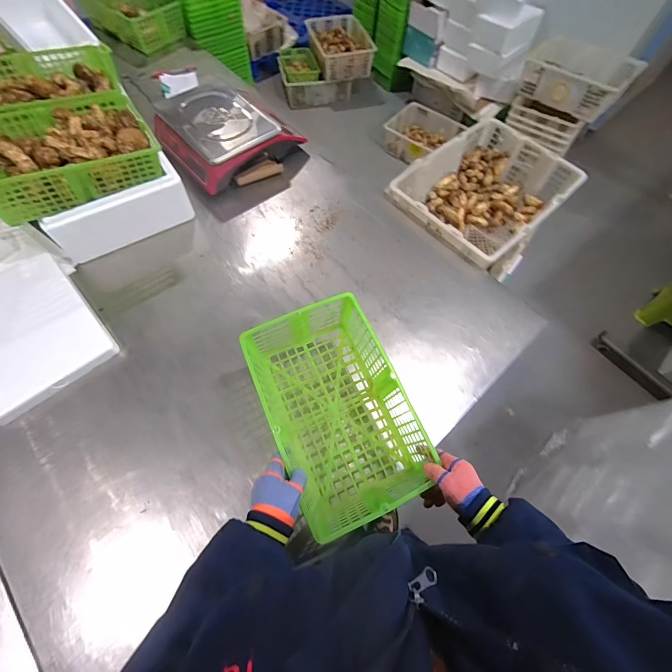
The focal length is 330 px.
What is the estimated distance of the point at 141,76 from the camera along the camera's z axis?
1097 mm

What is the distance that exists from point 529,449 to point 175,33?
2012 mm

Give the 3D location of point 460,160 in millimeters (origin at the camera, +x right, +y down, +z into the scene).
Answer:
(394, -553, 1048)

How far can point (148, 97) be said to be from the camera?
1.05 m

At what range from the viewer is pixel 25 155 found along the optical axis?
670 millimetres

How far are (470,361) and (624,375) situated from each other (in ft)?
3.82

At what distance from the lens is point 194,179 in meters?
0.88

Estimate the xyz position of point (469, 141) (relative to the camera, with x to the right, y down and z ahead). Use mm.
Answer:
(429, -624, 1067)

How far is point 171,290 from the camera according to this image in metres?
0.75

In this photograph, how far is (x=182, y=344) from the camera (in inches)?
27.08

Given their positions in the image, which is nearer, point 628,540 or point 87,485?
point 87,485

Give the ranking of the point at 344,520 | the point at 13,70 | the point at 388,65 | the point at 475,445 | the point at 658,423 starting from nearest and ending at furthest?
the point at 344,520 < the point at 13,70 < the point at 658,423 < the point at 475,445 < the point at 388,65

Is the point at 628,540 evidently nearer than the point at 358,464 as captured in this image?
No

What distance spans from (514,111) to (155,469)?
2.12 m

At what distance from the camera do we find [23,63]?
78.6 centimetres

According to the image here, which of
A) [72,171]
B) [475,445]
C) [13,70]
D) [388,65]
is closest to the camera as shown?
[72,171]

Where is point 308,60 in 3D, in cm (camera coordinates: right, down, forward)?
(-17.6, -178.4, 214.5)

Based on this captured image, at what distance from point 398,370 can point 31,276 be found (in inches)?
31.06

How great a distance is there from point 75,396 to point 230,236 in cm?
47.8

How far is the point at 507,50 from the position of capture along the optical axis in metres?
1.66

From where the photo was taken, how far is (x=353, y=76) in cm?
209.7

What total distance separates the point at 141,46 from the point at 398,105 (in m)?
1.69

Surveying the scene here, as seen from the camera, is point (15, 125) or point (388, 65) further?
point (388, 65)
